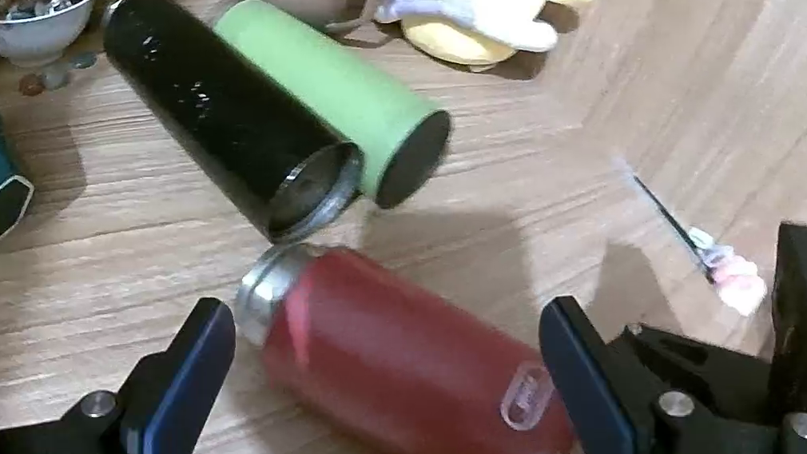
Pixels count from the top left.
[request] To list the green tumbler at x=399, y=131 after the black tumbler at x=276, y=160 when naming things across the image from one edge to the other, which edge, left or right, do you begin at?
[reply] Left
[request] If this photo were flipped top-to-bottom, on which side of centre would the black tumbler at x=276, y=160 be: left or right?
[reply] Left
